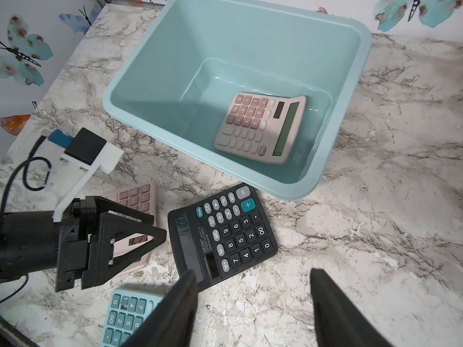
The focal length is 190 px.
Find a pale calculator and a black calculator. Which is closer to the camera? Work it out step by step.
Pale calculator: at (257, 132), depth ≈ 33.8 cm
Black calculator: at (223, 239), depth ≈ 29.7 cm
Depths: 29.7 < 33.8
Closer to the camera: black calculator
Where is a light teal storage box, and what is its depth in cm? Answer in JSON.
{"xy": [215, 48], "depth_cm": 35.0}
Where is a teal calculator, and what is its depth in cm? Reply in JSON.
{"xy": [132, 305], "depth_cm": 29.0}
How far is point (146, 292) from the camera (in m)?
0.294
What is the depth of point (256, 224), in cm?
30.0
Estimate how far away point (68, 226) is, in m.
0.187
